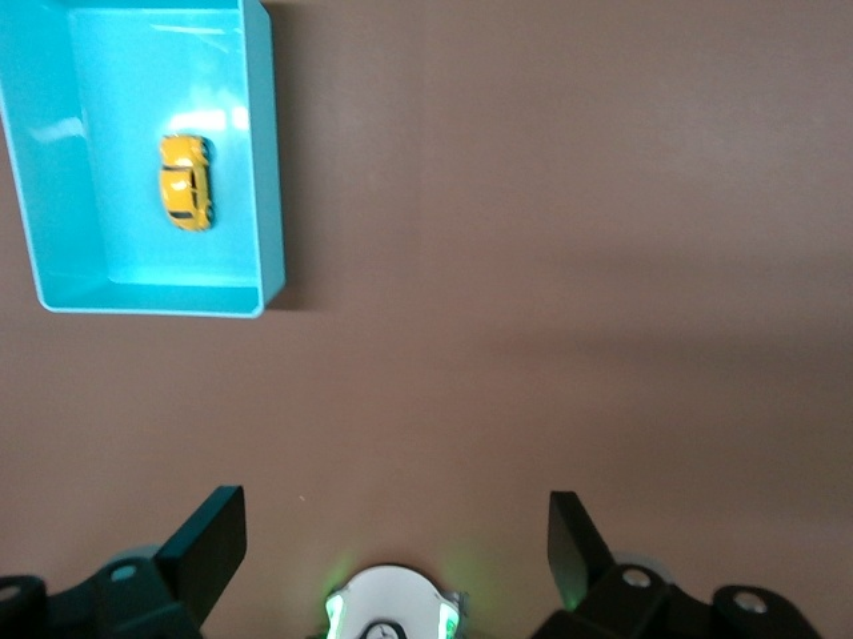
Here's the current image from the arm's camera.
(1) To drag the yellow beetle car away from the centre of the photo, which way should it be pulled, left or right? Answer in JSON.
Solution: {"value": "left"}
(2) Would taping a card over the right half of the image leave the teal bin located at (104, 76) mostly uncovered? Answer in JSON.
Solution: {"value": "yes"}
